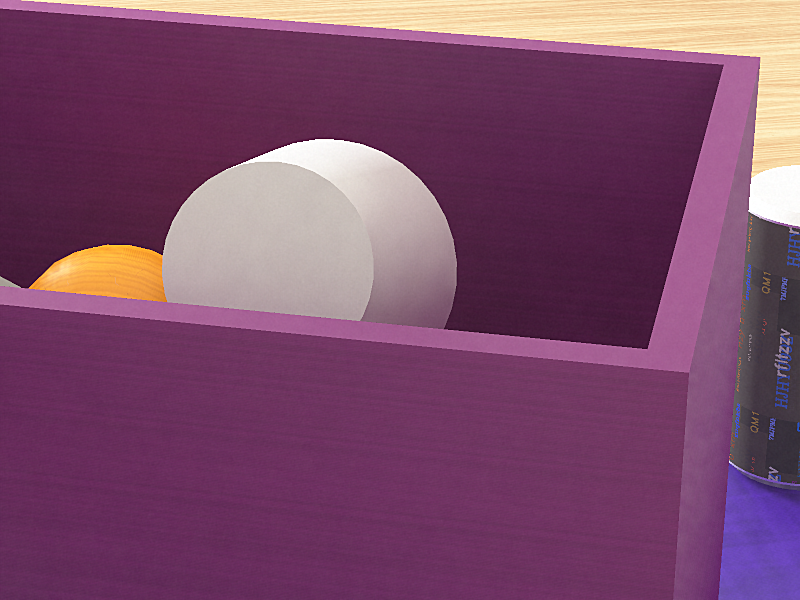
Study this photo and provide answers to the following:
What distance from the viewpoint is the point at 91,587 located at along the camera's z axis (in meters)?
0.68

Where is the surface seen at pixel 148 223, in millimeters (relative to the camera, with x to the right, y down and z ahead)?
(-92, -28, 910)

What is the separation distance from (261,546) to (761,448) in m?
0.41

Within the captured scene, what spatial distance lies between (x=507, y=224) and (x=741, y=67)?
0.10 metres

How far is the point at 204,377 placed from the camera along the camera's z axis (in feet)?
2.12

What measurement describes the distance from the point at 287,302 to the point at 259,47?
19.8 centimetres

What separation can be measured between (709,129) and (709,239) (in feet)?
0.30

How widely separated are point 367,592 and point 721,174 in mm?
177

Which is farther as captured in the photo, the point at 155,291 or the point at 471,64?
the point at 471,64

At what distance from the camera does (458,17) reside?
4.58 metres

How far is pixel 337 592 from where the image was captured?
663 millimetres

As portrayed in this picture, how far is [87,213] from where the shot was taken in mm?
914

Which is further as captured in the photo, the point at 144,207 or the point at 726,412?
the point at 144,207

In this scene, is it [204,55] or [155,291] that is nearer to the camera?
[155,291]

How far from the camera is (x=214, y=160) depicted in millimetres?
895

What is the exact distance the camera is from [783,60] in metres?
4.38

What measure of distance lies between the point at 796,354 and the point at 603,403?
1.298 feet

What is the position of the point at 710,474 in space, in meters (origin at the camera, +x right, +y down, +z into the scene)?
(0.097, 0.054, 0.781)

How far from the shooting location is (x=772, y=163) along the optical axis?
12.784 ft

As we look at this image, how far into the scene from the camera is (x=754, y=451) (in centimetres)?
103.2

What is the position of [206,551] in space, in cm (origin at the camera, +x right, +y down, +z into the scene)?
(-5.2, 6.7, 66.6)
